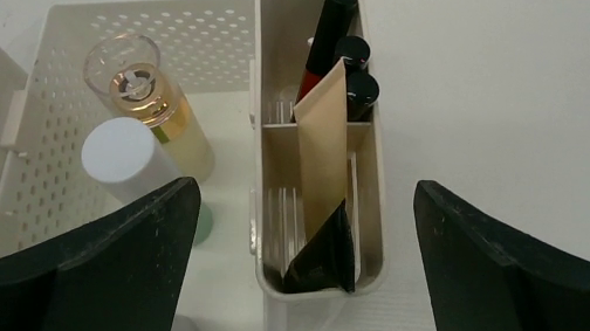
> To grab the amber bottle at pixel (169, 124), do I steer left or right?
left
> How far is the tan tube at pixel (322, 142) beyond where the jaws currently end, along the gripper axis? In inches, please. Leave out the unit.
0.9
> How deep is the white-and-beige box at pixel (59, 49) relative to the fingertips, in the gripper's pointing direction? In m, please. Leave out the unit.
0.108
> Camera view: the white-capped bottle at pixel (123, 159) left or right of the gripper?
left
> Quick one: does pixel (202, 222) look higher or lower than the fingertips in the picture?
lower
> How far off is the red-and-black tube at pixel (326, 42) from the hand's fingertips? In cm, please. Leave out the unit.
7.1
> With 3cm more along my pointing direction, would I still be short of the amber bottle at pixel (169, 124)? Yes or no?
yes
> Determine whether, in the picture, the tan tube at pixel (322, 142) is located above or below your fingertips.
above
